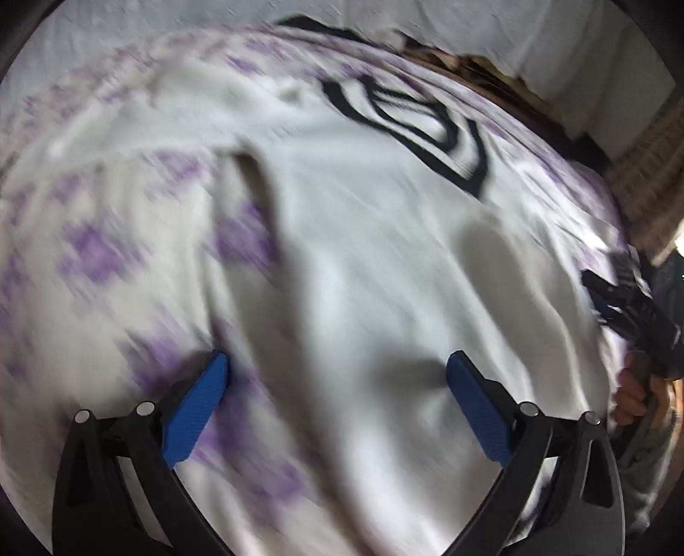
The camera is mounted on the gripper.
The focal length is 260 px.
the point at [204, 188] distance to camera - 12.6 cm
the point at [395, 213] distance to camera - 15.8 cm
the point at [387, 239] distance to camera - 14.4 cm
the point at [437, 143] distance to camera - 23.6 cm
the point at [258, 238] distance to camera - 13.0 cm
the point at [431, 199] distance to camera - 17.8 cm
